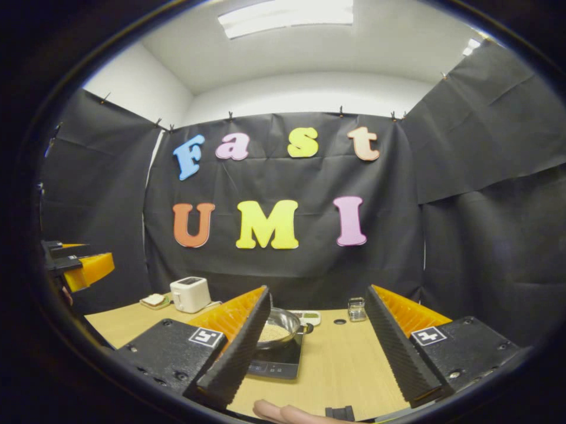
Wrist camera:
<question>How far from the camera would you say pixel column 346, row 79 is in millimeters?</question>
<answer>1524 mm from the camera.</answer>
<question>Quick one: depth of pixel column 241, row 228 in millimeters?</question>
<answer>Somewhere near 1112 mm.</answer>
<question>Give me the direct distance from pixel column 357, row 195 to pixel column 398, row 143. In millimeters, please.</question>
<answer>I'd say 542 mm.</answer>
